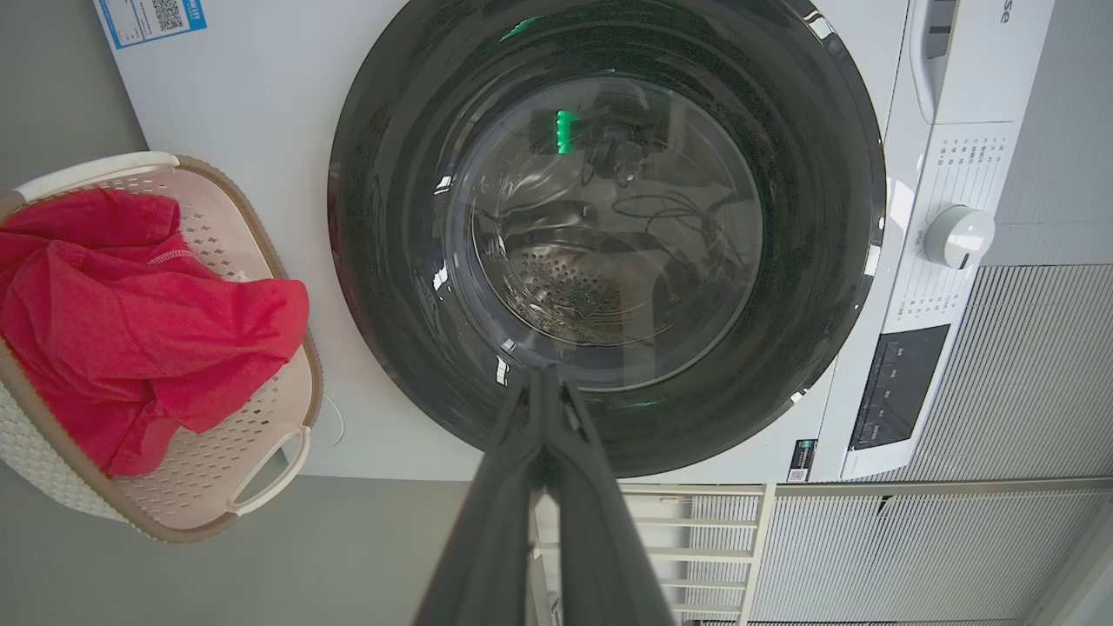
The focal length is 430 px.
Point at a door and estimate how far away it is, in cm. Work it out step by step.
Pixel: (826, 287)
Edges: (331, 239), (870, 239)
Size in the image = 870 − 331 = 539 px
Physical size ≈ 44.0 cm
Distance = focal length × physical size ÷ size in the image = 430 × 44.0 ÷ 539 = 35.1 cm
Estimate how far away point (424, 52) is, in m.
0.314
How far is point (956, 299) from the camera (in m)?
0.394
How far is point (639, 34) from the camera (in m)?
0.307
